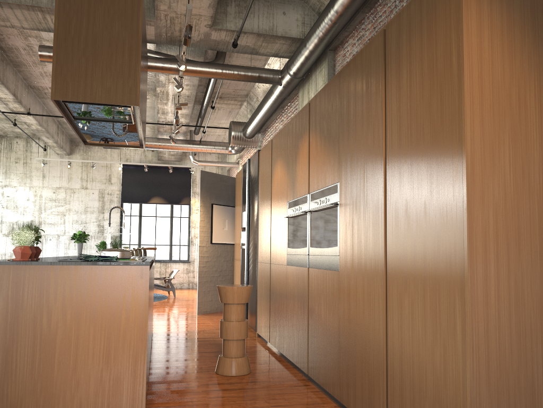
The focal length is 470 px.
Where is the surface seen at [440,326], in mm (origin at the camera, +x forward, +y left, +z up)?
(2644, -953, -605)

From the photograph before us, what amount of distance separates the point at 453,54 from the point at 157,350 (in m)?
5.33

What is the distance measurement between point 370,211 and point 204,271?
23.5 feet

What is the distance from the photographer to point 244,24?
709 centimetres

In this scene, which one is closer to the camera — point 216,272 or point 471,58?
point 471,58

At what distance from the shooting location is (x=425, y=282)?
282cm

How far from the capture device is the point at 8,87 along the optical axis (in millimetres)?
9833

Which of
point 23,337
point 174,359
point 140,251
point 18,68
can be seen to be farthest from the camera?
point 140,251

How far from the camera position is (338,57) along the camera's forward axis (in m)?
6.88

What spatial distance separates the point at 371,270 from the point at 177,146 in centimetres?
1058

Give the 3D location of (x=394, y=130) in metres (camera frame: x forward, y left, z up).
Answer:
(3.24, -0.85, 0.61)

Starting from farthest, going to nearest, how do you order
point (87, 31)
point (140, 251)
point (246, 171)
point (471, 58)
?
point (140, 251), point (246, 171), point (87, 31), point (471, 58)

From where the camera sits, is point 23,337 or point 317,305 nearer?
point 23,337

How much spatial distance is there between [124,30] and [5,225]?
1458 centimetres

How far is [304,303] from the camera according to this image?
5.11m

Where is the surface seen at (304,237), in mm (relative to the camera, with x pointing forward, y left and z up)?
(5190, -366, -204)

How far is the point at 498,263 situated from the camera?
2.47 meters

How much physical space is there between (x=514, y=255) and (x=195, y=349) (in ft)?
16.1

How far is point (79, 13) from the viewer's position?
3728 millimetres

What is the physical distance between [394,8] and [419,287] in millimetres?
3623

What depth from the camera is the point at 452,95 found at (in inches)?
102

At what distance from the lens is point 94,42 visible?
12.3ft

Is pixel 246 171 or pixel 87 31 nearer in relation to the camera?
pixel 87 31
